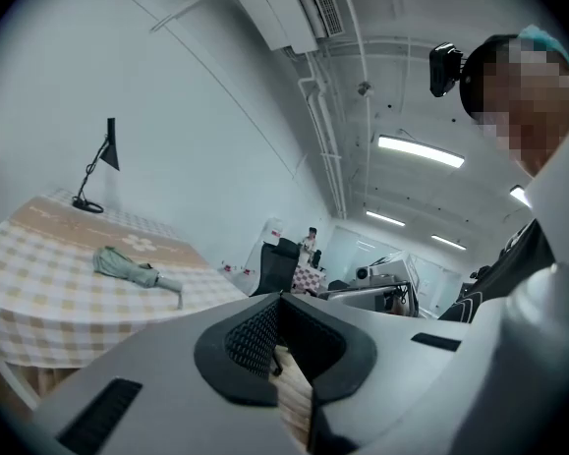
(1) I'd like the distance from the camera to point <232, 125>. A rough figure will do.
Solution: 1.28 metres
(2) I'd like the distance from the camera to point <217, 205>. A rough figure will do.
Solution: 1.50 metres
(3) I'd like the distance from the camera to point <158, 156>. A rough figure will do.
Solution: 0.87 metres
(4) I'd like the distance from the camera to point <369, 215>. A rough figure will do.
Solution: 4.80 metres
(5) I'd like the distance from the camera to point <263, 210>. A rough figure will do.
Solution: 2.16 metres
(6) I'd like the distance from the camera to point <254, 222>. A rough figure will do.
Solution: 2.07 metres
